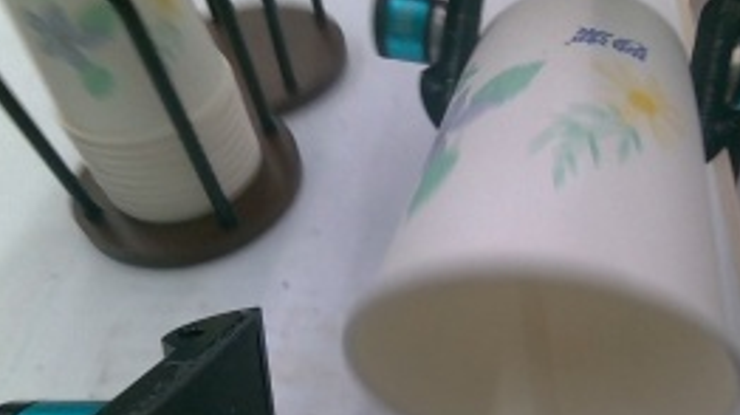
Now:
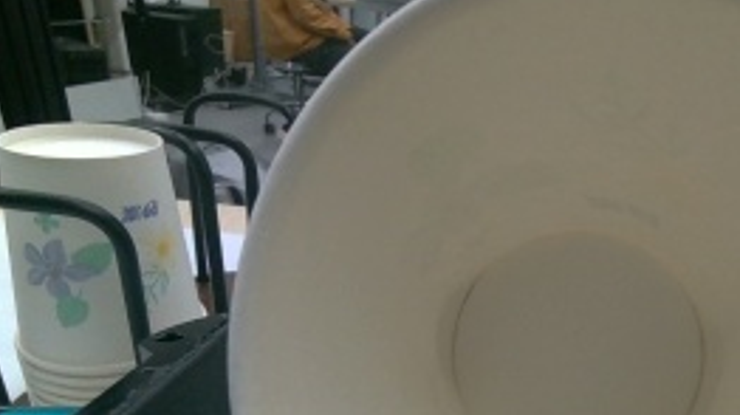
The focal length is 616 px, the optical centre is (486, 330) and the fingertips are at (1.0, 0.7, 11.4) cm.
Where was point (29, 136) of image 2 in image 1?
out of view
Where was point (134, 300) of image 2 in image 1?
[153, 66]
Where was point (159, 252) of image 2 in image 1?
[161, 3]
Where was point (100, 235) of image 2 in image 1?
out of view
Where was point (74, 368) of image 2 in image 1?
[121, 140]
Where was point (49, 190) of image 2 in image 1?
out of view
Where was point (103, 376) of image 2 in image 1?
[150, 146]
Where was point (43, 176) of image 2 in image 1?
out of view
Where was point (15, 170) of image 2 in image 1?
out of view
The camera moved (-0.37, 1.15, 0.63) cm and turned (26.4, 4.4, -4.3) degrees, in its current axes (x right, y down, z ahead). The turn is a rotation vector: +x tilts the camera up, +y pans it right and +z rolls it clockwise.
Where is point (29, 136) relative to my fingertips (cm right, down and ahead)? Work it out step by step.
Match in image 1: out of view, so can't triangulate
Estimated depth ≈ 22.4 cm
Right of the camera ≈ -16.8 cm
Down from the camera ≈ -7.1 cm
Offset = (right, down, depth) - fingertips = (-16.8, -7.1, 22.4) - (1.0, 0.7, 11.4) = (-17.8, -7.8, 11.0) cm
Between the fingers? no
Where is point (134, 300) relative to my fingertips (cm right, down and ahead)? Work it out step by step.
Match in image 1: (153, 66)
Lens distortion: small, but the parallax is too slight for a reliable depth
Estimated depth ≈ 21.5 cm
Right of the camera = (x - centre x) × depth / focal length = (134 - 486) × 21.5 / 616 = -12.3 cm
Down from the camera = (y - centre y) × depth / focal length = (300 - 330) × 21.5 / 616 = -1.0 cm
Offset = (right, down, depth) - fingertips = (-12.3, -1.0, 21.5) - (1.0, 0.7, 11.4) = (-13.3, -1.7, 10.1) cm
Between the fingers? no
